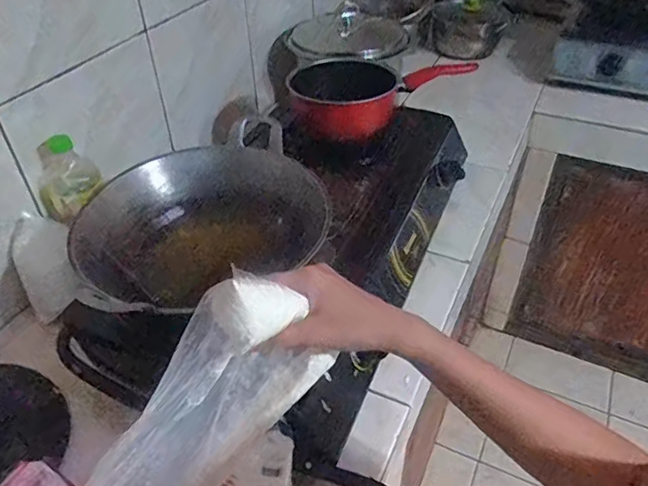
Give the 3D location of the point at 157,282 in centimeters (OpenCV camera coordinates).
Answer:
(-21.1, 5.0, 68.1)

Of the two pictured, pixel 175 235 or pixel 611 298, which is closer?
pixel 175 235

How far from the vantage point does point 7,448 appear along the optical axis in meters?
0.60

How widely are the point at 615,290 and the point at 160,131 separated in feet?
4.12

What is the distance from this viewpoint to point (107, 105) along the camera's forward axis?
33.41 inches

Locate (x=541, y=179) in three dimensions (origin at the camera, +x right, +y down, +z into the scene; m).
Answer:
(0.555, -0.162, 1.377)

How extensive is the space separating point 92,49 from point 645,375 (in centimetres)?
163.5

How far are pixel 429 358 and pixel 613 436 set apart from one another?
5.62 inches

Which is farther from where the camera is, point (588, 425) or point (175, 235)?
point (175, 235)

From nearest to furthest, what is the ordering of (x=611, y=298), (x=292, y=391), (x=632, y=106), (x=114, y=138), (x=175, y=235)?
(x=292, y=391) → (x=175, y=235) → (x=114, y=138) → (x=632, y=106) → (x=611, y=298)

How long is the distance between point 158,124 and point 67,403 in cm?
48.9

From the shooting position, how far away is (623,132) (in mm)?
1233

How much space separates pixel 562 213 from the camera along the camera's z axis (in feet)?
4.62

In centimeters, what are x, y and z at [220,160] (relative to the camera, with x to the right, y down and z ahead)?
(-14.1, -11.2, 73.4)

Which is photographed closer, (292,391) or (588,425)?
(588,425)

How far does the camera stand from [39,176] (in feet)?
2.55

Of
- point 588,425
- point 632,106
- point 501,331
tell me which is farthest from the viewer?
point 501,331

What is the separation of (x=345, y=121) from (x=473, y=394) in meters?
0.57

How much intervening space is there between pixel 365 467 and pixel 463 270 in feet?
1.29

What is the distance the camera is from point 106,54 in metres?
0.83

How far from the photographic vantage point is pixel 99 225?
0.66 metres

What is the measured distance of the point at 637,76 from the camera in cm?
121.3

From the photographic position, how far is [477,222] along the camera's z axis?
0.93 metres
